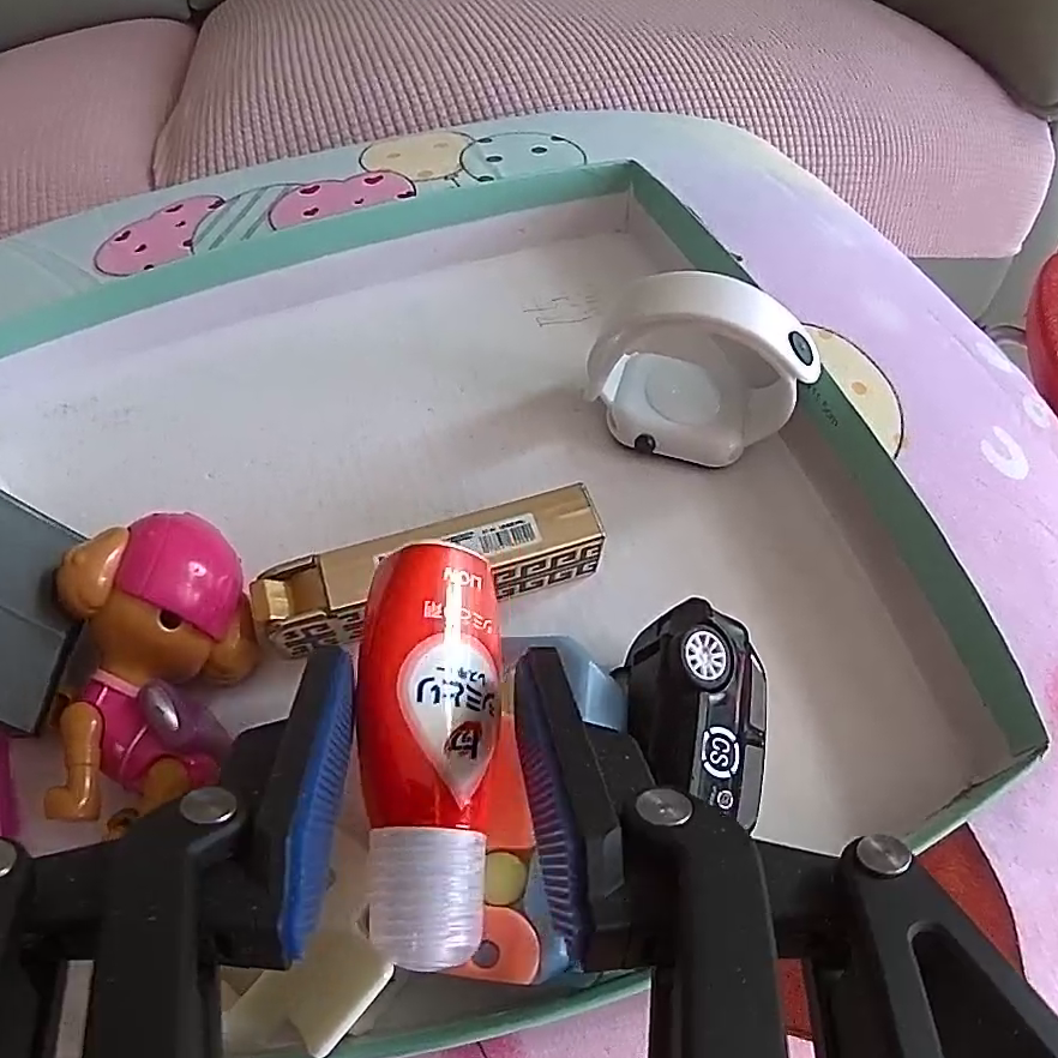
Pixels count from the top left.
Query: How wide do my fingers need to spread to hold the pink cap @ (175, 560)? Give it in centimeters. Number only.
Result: 2.8
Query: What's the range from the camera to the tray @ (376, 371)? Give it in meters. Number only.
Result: 0.230
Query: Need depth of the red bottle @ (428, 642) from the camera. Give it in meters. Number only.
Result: 0.109
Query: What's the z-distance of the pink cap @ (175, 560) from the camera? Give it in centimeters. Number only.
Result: 15.1
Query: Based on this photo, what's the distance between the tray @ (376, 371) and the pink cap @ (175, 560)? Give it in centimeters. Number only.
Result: 10.2
